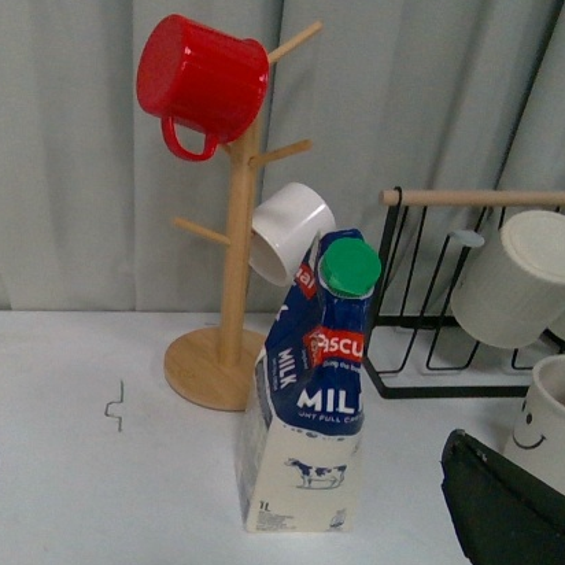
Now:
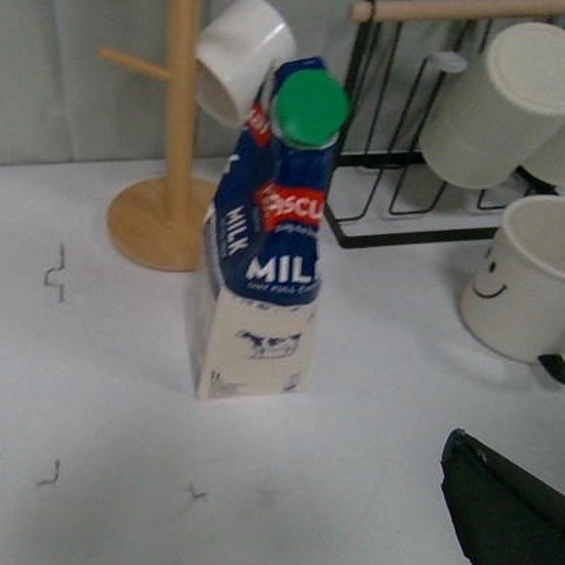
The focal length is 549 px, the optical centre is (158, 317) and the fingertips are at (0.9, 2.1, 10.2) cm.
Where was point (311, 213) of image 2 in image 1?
[354, 351]
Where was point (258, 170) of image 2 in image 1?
[306, 317]
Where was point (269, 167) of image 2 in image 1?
[316, 314]
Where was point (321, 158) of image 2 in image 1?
[361, 306]
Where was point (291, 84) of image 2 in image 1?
[334, 248]
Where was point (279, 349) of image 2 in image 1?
[325, 479]
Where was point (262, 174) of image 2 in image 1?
[310, 320]
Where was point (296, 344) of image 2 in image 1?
[342, 477]
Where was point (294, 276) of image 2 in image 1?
[339, 407]
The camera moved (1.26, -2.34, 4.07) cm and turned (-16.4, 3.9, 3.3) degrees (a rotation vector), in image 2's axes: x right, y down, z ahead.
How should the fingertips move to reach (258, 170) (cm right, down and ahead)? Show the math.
Same point in image 1: (306, 317)
Lens distortion: small
Without the rotation = (306, 317) rotated by (16.4, -3.9, -3.3) degrees = (267, 149)
Parallax in y = 149 - 170 = -21 px
Pixels from centre = 149 - 317 = -168 px
Depth = (focal length × move down - pixels from centre × move ahead) / parallax = (549 × (-2.34) - (-168) × 4.07) / (-21) = (-1284.66 - (-683.76)) / (-21) = -600.9 / (-21) = 28.6 cm
Right of the camera = (x - centre x) × depth / focal length = (258 - 158) × 28.6 / 549 = 5.2 cm
Down from the camera = (y - centre y) × depth / focal length = (170 - 317) × 28.6 / 549 = -7.7 cm
From the fingertips = (right, down, depth) - fingertips = (5.2, -7.7, 28.6) - (0.9, 2.1, 10.2) = (4.3, -9.8, 18.4) cm
Between the fingers? no
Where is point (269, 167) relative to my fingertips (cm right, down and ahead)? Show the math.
Same point in image 1: (316, 314)
Lens distortion: small
Without the rotation = (316, 314) rotated by (16.4, -3.9, -3.3) degrees = (277, 145)
Parallax in y = 145 - 167 = -22 px
Pixels from centre = 145 - 317 = -172 px
Depth = (focal length × move down - pixels from centre × move ahead) / parallax = (549 × (-2.34) - (-172) × 4.07) / (-22) = (-1284.66 - (-700.04)) / (-22) = -584.62 / (-22) = 26.6 cm
Right of the camera = (x - centre x) × depth / focal length = (269 - 158) × 26.6 / 549 = 5.4 cm
Down from the camera = (y - centre y) × depth / focal length = (167 - 317) × 26.6 / 549 = -7.3 cm
From the fingertips = (right, down, depth) - fingertips = (5.4, -7.3, 26.6) - (0.9, 2.1, 10.2) = (4.5, -9.4, 16.4) cm
Between the fingers? no
